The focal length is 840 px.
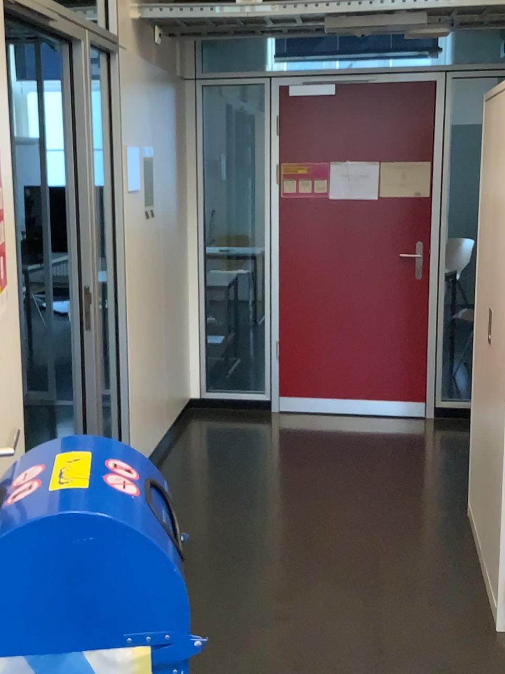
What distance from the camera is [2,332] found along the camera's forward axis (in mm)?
1994

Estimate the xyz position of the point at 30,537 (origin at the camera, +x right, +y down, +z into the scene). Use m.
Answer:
(-0.34, 0.31, 1.30)

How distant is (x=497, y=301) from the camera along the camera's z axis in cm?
329

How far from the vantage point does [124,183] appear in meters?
3.81

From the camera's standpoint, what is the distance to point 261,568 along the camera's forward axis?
3401mm

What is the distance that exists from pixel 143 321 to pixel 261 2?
1680 millimetres

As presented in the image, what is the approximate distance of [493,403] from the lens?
3316 mm

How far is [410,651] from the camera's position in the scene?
285 centimetres

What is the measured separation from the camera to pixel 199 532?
3693 millimetres

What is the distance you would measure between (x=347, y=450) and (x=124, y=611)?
3.61 meters

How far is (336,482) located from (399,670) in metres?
1.64

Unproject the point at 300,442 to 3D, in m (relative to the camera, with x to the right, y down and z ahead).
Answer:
(0.28, 0.62, 5.01)

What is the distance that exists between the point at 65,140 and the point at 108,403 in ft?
4.03

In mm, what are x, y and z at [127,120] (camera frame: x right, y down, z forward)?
(-581, -1011, 3865)

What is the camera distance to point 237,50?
487 cm

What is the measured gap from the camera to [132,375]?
13.3 ft
